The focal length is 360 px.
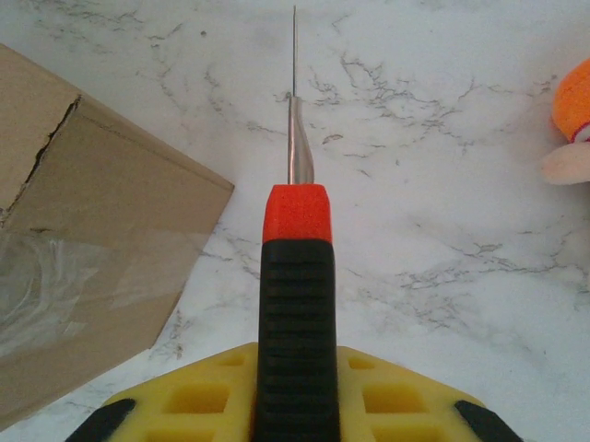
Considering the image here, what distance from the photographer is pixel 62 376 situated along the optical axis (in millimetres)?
164

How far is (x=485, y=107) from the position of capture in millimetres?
251

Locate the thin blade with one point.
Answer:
(298,138)

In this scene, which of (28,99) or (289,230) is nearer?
(289,230)

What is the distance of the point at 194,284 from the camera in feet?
0.858

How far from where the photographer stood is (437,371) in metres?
0.242

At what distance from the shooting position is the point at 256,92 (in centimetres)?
26.8

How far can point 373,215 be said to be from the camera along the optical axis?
253 millimetres

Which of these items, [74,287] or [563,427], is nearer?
[74,287]

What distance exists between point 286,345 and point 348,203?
0.653ft

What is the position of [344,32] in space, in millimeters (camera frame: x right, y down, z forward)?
(36, -141, 265)

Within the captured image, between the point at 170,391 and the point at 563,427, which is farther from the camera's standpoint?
the point at 563,427

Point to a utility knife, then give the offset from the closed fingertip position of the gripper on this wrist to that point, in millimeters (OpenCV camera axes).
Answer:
(295, 305), offset (0, -21, -27)

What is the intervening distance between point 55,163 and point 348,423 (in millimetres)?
103

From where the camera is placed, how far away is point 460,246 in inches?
9.68

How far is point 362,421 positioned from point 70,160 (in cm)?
10.5

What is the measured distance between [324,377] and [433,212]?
8.31 inches

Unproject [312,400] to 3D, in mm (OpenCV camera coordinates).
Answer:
(3, 29, 60)

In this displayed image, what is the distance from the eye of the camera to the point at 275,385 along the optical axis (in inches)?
2.41
